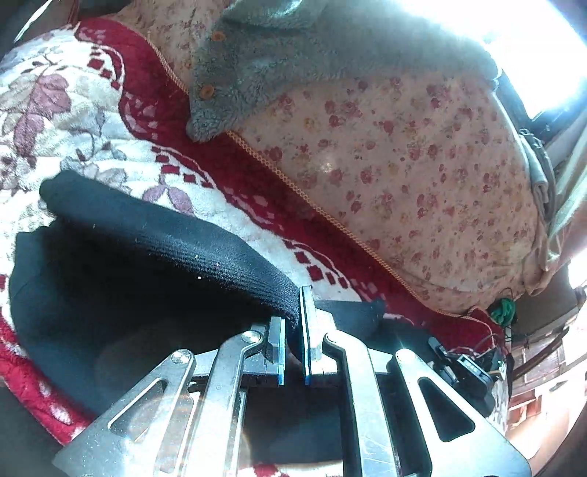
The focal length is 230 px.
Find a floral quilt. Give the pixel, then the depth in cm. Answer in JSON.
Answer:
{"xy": [422, 176], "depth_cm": 38.6}

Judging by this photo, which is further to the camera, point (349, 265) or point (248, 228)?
point (349, 265)

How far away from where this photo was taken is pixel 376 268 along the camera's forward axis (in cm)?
44.2

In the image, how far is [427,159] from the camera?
0.37 metres

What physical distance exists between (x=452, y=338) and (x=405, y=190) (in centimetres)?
44.7

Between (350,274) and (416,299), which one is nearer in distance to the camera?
(350,274)

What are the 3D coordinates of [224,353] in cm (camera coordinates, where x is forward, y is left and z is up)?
(6.9, 2.3, -3.9)

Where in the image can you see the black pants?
[154,235]

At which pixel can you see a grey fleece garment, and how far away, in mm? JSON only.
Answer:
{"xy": [294, 66], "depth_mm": 274}

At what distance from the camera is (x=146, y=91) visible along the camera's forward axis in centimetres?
27.0

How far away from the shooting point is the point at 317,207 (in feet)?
1.31

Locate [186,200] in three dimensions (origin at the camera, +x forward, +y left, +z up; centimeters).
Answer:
(26.7, 13.4, 5.1)

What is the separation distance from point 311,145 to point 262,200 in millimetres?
127

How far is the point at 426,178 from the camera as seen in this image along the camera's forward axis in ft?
1.27

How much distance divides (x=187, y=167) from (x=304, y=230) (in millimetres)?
217

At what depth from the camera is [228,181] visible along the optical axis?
341 millimetres

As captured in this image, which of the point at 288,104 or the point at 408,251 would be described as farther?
the point at 408,251

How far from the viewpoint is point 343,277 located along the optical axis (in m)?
0.37

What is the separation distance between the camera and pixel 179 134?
12.41 inches

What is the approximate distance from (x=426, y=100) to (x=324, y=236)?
13.59 inches
